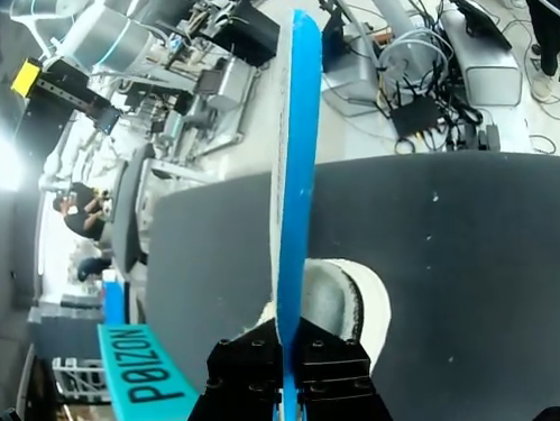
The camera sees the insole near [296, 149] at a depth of 0.067 m.
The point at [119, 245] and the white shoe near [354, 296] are 1.545 m apart.
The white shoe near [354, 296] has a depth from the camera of 0.114 m.
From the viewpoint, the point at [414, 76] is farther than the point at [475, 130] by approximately 0.172 m.
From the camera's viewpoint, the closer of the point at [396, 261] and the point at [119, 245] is the point at [396, 261].
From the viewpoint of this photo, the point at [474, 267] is 0.112 m away.
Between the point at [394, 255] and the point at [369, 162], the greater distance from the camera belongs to the point at [369, 162].
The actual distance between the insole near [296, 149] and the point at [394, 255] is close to 0.128 m.
